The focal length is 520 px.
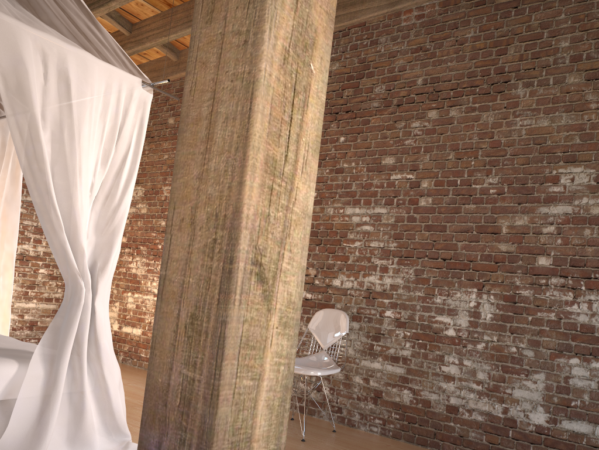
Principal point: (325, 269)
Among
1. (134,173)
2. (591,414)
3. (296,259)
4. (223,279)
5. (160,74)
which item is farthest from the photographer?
(160,74)

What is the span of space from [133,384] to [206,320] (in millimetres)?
3808

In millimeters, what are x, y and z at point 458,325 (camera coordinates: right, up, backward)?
(936, -389, -3606)

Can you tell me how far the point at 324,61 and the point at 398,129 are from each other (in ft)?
8.77

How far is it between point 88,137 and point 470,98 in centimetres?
257

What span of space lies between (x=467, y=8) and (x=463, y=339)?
2423mm

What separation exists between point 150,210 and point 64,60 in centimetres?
324

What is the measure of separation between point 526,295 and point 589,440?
94cm

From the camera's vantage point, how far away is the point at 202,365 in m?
1.27

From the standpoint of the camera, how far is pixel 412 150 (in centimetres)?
395

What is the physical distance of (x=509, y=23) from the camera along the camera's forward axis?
363 centimetres

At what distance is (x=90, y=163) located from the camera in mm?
2737

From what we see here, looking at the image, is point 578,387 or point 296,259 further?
point 578,387

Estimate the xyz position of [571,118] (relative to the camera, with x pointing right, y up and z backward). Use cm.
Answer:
(159, 97, -333)

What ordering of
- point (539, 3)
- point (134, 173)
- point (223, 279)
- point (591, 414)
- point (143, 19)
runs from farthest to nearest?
1. point (143, 19)
2. point (539, 3)
3. point (591, 414)
4. point (134, 173)
5. point (223, 279)

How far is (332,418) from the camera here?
3824 mm

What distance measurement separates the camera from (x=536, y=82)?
11.4 feet

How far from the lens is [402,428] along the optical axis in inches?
148

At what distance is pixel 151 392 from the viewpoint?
1368 millimetres

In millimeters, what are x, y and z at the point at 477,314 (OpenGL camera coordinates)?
(1048, -306, -3543)

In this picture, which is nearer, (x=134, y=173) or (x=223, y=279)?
(x=223, y=279)

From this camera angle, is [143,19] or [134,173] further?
[143,19]

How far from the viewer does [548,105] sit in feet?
11.2
